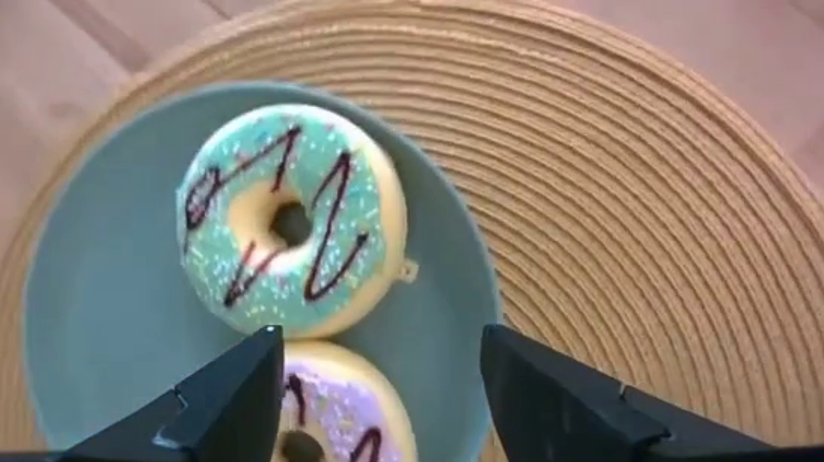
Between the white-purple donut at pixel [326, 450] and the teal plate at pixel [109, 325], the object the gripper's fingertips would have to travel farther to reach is the teal plate.
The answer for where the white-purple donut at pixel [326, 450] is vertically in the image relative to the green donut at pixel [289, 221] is down.
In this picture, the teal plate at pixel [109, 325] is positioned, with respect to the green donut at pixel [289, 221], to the left.
